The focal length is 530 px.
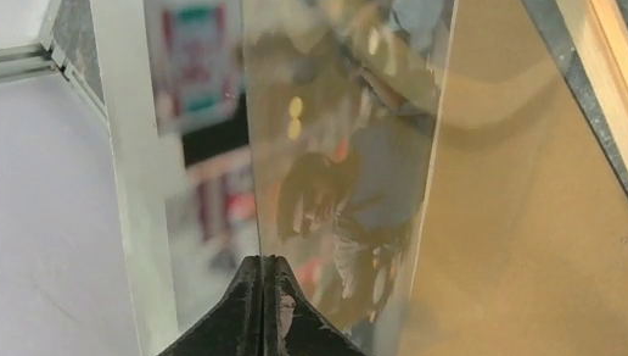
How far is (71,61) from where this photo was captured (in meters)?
0.620

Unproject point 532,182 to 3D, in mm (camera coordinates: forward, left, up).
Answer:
(389, -155, -3)

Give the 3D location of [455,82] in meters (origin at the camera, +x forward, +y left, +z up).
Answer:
(0.395, -0.102, 0.069)

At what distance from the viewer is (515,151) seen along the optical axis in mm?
389

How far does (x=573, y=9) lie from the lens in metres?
0.343

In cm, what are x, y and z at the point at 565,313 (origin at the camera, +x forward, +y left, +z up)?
(40.4, -18.7, -10.2)

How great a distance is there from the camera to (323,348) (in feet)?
0.262

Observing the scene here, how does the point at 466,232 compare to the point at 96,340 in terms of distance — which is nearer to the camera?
the point at 466,232

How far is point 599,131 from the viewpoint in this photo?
358 millimetres

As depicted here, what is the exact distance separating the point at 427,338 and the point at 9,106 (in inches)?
21.70

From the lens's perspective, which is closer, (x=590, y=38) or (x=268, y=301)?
(x=268, y=301)

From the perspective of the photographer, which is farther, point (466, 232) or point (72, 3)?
point (72, 3)

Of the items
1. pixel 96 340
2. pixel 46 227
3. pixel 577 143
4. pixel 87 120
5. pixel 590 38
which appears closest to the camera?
pixel 590 38

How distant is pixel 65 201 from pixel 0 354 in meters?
0.190

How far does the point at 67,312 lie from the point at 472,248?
408mm

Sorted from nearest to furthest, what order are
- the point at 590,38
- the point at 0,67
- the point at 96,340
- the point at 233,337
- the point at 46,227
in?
the point at 233,337 → the point at 590,38 → the point at 96,340 → the point at 46,227 → the point at 0,67

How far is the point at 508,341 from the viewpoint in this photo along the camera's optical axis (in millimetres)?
437

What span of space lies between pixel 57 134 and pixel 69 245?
158 millimetres

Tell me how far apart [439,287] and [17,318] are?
0.407m

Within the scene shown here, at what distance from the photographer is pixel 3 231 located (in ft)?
1.756

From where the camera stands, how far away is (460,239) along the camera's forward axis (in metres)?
0.432

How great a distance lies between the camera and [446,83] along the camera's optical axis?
39.8 cm
